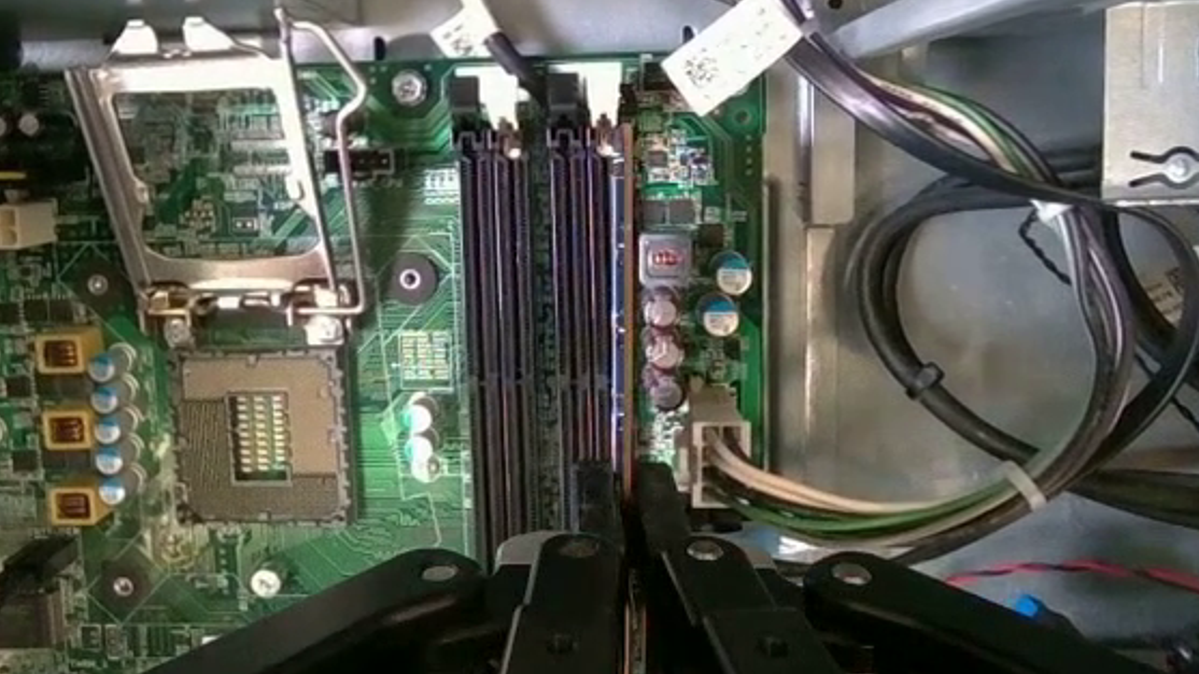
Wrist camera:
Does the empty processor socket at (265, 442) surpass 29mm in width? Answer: Yes.
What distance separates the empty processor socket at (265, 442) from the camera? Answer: The depth is 201mm.
